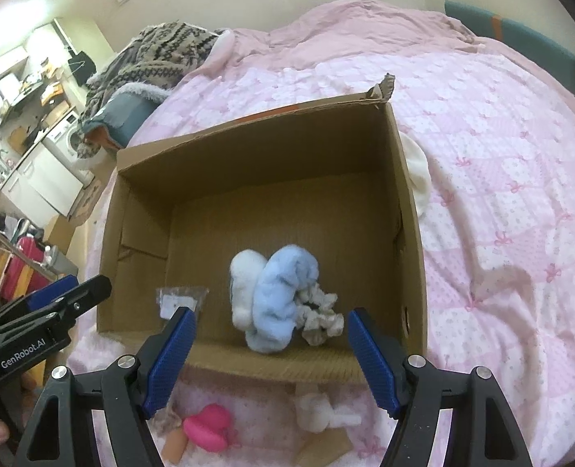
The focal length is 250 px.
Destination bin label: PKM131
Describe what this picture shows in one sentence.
An open cardboard box holding a few soft-looking blue, white and beige items and a small clear packet sits on a pink and white patterned bedspread, with more small objects in front of it and black gripper parts at the lower edge.
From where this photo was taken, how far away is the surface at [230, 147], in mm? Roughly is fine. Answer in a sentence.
Relative to the camera, the surface at [230, 147] sits at a depth of 213 mm.
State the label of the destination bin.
PKM131
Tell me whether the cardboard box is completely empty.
No, there are several items inside the box.
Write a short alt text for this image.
A cardboard box with soft items inside, on a bed with a pink and white cover.
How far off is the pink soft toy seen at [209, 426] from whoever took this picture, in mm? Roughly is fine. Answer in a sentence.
The estimated depth of the pink soft toy seen at [209, 426] from the camera is 167 mm.
